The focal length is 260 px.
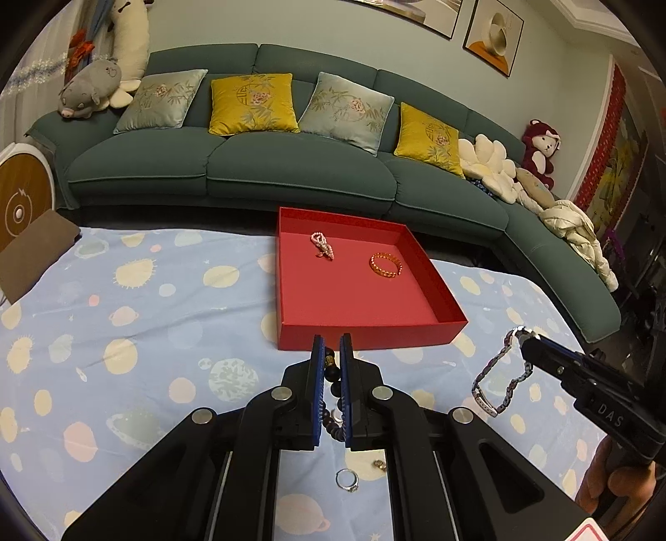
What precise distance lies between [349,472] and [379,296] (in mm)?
252

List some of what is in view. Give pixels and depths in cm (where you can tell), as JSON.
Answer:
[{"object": "teal sofa", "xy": [291, 167], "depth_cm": 82.0}, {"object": "silver ring", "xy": [346, 480]}]

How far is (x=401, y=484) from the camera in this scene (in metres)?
0.040

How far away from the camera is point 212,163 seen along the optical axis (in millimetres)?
750

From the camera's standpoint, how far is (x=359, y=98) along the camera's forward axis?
3.429ft

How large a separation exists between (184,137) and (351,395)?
1.102 metres

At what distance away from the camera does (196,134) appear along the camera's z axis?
0.835 metres

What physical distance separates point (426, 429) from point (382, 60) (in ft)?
5.839

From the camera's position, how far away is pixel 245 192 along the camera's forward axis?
81.3 centimetres

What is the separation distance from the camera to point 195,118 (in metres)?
0.958

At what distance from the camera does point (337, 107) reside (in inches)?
41.07

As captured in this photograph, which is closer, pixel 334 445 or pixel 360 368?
pixel 360 368

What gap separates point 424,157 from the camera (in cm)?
117.1

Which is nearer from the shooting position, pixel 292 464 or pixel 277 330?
pixel 292 464

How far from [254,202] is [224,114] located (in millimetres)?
492

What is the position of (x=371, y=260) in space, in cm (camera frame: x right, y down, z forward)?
(6.1, -3.3, 42.9)

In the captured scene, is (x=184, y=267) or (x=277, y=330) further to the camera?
(x=184, y=267)

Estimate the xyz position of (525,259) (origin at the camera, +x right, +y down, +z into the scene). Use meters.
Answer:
(0.897, -0.098, 0.970)
